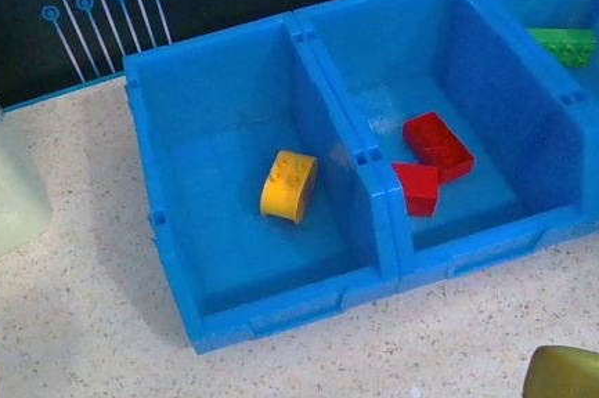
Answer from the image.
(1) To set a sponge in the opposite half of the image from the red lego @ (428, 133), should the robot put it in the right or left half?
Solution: left
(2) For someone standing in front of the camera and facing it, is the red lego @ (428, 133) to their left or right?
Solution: left
